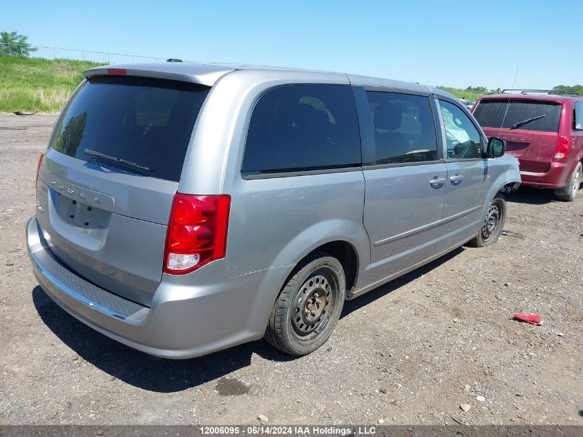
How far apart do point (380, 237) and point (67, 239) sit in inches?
88.8

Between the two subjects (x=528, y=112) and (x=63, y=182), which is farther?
(x=528, y=112)

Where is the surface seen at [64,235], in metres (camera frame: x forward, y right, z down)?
(3.03, -1.44, 0.11)

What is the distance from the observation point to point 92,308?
2769 mm

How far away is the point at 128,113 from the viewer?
2913 millimetres

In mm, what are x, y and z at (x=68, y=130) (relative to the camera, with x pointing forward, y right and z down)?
(3305, -1548, -608)

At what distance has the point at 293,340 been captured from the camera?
3.29m

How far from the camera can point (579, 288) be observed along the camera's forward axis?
4.99 meters

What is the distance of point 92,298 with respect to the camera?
2.82 meters

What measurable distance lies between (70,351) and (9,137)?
1261 centimetres

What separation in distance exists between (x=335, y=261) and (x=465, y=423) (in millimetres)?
1300

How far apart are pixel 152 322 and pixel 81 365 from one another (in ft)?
3.06

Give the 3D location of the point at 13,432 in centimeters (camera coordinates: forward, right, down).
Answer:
(249, -145, 112)

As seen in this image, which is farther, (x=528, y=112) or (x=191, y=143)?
(x=528, y=112)

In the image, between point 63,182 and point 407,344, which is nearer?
point 63,182

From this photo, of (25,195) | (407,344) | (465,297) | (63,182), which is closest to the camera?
(63,182)

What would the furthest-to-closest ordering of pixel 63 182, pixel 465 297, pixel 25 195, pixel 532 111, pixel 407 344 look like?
1. pixel 532 111
2. pixel 25 195
3. pixel 465 297
4. pixel 407 344
5. pixel 63 182

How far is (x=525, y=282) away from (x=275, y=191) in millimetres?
3526

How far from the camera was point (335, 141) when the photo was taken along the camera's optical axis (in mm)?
3340

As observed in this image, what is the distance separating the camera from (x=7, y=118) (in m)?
20.5

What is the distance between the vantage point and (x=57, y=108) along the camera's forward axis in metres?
26.8

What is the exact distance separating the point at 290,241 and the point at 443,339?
171cm

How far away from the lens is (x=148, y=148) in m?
2.70
